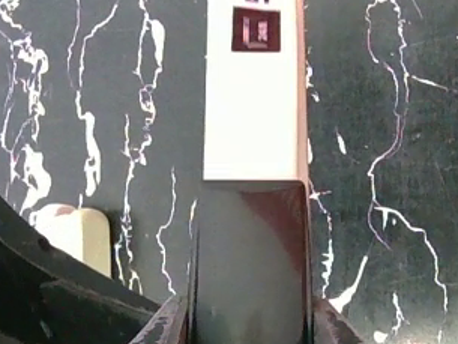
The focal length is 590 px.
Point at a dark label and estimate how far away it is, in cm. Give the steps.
Pixel: (257, 30)
Edge pixels: (233, 30), (280, 30)
Apparent size = 280 - 233 = 47 px
Actual size ≈ 1.3 cm
Distance from the camera = focal length × actual size / apparent size = 590 × 1.3 / 47 = 16.3 cm
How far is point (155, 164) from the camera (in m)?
0.347
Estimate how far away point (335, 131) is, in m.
0.291
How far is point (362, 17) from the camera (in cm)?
28.2
